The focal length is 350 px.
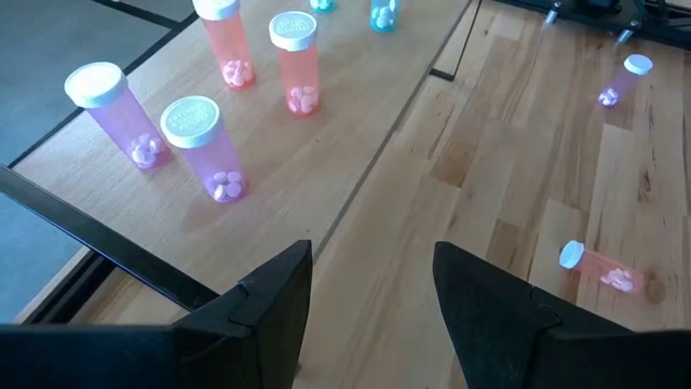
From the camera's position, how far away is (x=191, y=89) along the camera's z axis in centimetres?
25.3

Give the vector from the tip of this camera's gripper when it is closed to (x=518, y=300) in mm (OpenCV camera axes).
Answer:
(24, 1, -41)

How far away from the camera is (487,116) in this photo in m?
0.436

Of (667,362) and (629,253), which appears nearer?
(667,362)

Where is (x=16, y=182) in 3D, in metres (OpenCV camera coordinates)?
(-0.166, -0.008, 0.173)

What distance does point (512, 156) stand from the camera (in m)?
0.405

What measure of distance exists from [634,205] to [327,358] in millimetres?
357

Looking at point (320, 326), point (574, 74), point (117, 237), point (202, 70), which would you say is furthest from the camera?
point (574, 74)

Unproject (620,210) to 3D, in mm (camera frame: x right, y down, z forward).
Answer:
(290, 14, 368)

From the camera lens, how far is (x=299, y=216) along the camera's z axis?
20.0cm

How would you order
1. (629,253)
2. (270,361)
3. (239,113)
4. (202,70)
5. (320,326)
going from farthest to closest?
1. (629,253)
2. (320,326)
3. (202,70)
4. (239,113)
5. (270,361)

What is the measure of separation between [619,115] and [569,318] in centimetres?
50.0

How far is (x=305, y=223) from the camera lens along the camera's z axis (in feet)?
0.649

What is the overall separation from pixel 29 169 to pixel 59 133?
1.19 inches

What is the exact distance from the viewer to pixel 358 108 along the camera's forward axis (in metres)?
0.243

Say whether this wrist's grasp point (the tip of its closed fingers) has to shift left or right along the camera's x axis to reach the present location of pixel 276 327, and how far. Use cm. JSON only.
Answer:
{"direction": "left", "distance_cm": 2.4}

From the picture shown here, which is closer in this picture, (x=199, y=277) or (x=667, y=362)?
(x=667, y=362)

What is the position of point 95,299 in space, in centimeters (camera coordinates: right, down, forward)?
(-23.2, 9.4, 31.8)

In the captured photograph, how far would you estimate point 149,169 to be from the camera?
0.711 feet

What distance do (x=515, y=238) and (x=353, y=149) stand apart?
0.222 m

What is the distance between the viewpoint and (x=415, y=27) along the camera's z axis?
0.289m

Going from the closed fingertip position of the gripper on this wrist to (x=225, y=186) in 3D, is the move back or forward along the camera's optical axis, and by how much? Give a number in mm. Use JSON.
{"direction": "forward", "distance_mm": 88}

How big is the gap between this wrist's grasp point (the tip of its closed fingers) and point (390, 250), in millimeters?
241

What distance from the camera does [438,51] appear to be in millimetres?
275

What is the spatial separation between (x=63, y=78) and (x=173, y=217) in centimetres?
211.8

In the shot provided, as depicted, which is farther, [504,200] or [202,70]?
[504,200]

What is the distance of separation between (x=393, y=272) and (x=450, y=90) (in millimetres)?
264
